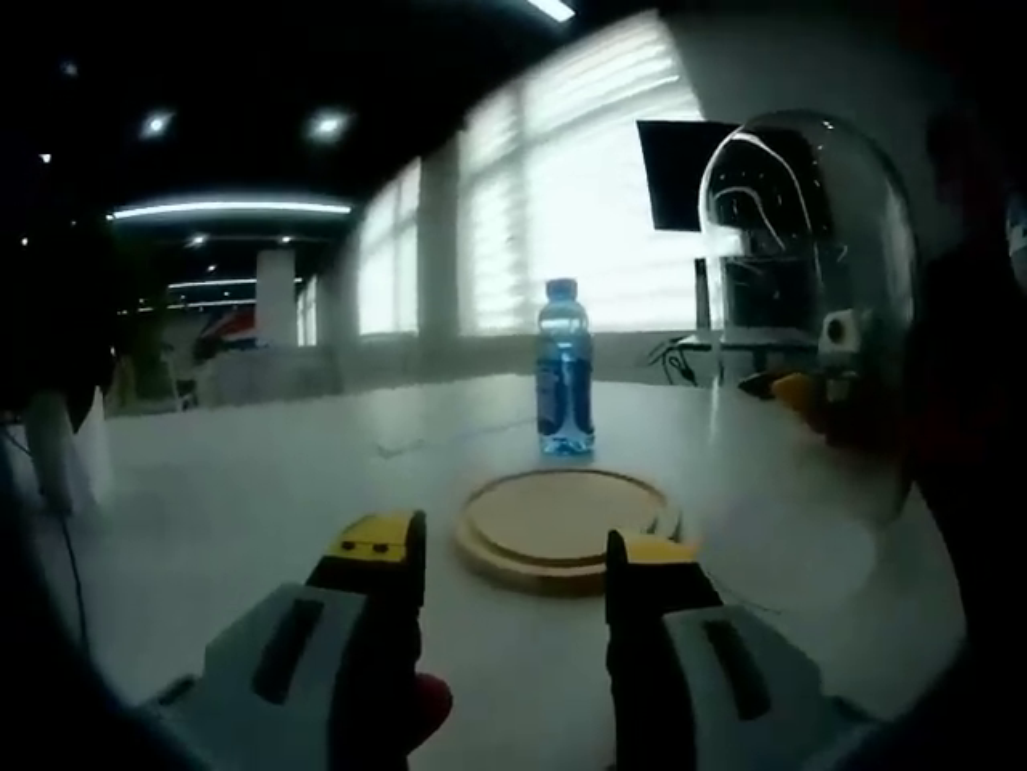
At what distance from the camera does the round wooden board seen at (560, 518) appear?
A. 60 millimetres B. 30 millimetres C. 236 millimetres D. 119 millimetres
C
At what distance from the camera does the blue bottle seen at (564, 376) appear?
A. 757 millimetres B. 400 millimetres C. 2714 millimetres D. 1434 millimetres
B
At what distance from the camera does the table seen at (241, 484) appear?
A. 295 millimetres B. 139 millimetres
A
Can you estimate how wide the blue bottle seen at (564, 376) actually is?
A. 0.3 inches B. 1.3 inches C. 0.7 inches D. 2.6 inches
D
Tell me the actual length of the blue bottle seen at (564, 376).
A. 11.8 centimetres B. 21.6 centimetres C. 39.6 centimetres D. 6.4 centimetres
B
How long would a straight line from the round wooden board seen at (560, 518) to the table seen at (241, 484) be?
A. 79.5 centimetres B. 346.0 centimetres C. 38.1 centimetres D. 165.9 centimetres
C
